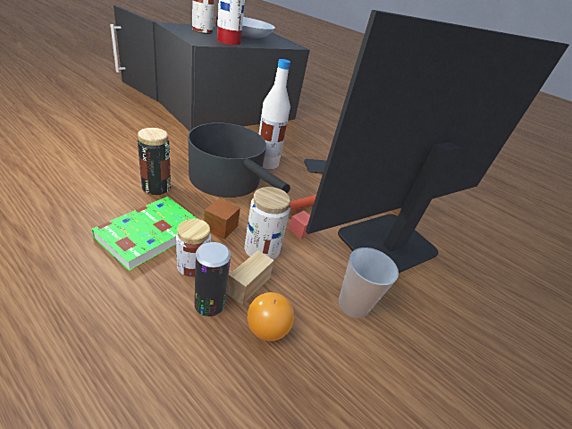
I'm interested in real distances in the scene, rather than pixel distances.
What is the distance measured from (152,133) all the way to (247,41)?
572 millimetres

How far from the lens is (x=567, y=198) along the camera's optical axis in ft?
4.05

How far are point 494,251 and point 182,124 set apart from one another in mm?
1027

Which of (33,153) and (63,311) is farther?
(33,153)

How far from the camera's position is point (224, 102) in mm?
1090

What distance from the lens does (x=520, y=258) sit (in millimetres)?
874

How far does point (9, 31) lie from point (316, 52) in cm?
184.4

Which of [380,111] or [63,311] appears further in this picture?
[63,311]

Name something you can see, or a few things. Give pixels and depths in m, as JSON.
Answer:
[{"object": "book", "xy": [142, 232], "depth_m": 0.657}, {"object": "monitor", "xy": [420, 125], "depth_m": 0.570}, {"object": "bottle", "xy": [275, 117], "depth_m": 0.893}, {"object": "can", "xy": [211, 278], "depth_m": 0.499}]

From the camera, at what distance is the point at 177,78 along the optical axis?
1.05 m

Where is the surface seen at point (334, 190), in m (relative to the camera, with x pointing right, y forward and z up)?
(0.083, 0.555, 0.040)

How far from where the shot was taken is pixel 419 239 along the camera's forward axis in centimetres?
84.1

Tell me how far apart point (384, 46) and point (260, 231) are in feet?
1.23

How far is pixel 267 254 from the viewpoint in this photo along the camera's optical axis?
671 millimetres

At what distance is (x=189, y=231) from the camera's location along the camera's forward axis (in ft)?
1.89

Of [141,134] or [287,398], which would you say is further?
[141,134]

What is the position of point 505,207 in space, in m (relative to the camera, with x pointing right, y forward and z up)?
(0.729, 1.086, 0.022)

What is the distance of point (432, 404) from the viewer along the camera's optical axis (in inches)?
20.39
